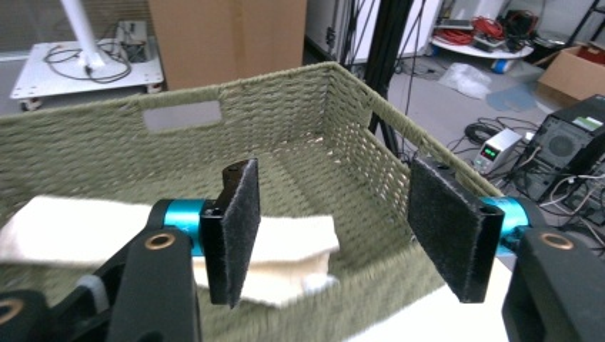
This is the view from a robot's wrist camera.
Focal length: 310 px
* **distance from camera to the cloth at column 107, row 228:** 282 mm.
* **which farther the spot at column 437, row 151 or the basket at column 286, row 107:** The basket at column 286, row 107.
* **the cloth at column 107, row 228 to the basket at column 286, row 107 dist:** 234 mm.
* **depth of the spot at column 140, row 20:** 2091 mm.
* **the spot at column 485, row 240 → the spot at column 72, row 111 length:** 335 mm.
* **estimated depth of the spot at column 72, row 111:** 280 mm.
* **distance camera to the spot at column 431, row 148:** 270 mm.
